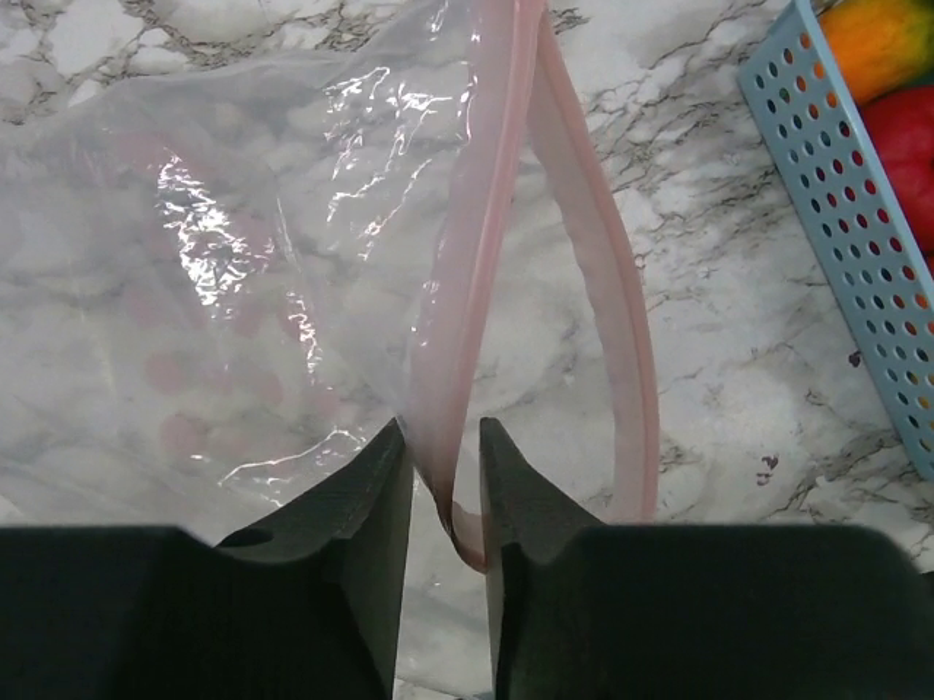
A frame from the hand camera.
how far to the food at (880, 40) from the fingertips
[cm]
~28.5 cm
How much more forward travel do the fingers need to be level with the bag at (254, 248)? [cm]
~18.9 cm
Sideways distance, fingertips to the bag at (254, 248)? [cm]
12.3 cm to the left
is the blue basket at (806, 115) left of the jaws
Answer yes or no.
no
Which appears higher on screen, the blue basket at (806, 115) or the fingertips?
the blue basket at (806, 115)
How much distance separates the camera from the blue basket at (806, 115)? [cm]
~28.3 cm
